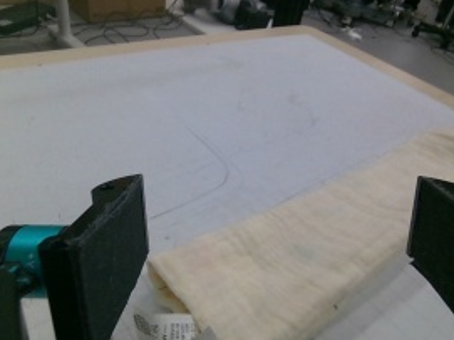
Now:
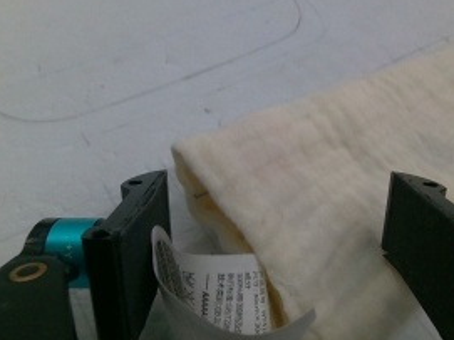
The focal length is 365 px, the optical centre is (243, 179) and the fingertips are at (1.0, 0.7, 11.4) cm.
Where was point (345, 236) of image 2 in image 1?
[246, 305]
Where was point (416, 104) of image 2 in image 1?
[292, 227]
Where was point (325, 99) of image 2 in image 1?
[236, 228]
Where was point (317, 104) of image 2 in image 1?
[232, 231]
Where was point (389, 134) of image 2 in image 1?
[275, 246]
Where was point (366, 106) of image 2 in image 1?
[261, 230]
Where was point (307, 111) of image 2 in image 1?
[226, 235]
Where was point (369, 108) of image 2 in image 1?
[263, 231]
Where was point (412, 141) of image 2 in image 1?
[289, 249]
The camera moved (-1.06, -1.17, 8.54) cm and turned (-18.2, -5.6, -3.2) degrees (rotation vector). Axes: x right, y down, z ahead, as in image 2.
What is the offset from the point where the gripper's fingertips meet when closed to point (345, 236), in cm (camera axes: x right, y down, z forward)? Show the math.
Match in image 1: (246, 305)
Lens distortion: small
With the camera's turn undone = (246, 305) rotated by (18.2, 5.6, 3.2) degrees = (277, 186)
Parallax in x = 277 − 345 = -68 px
Pixels from centre = 277 − 243 = 34 px
Depth = (focal length × move right − pixels from centre × move ahead) / parallax = (365 × (-1.06) − 34 × 8.54) / (-68) = (-386.9 − 290.36) / (-68) = -677.26 / (-68) = 10.0 cm
Right of the camera = (x − centre x) × depth / focal length = (345 − 243) × 10.0 / 365 = 2.8 cm
Down from the camera = (y − centre y) × depth / focal length = (236 − 179) × 10.0 / 365 = 1.6 cm
From the fingertips = (right, down, depth) − fingertips = (2.8, 1.6, 10.0) − (1.0, 0.7, 11.4) = (1.8, 0.9, -1.4) cm
Between the fingers? yes
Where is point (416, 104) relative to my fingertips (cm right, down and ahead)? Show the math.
Match in image 1: (292, 227)
Lens distortion: small
With the camera's turn undone = (292, 227) rotated by (18.2, 5.6, 3.2) degrees = (330, 114)
Parallax in x = 330 − 416 = -86 px
Pixels from centre = 330 − 243 = 87 px
Depth = (focal length × move right − pixels from centre × move ahead) / parallax = (365 × (-1.06) − 87 × 8.54) / (-86) = (-386.9 − 742.98) / (-86) = -1129.88 / (-86) = 13.1 cm
Right of the camera = (x − centre x) × depth / focal length = (416 − 243) × 13.1 / 365 = 6.2 cm
Down from the camera = (y − centre y) × depth / focal length = (104 − 179) × 13.1 / 365 = -2.7 cm
From the fingertips = (right, down, depth) − fingertips = (6.2, -2.7, 13.1) − (1.0, 0.7, 11.4) = (5.2, -3.4, 1.7) cm
Between the fingers? no
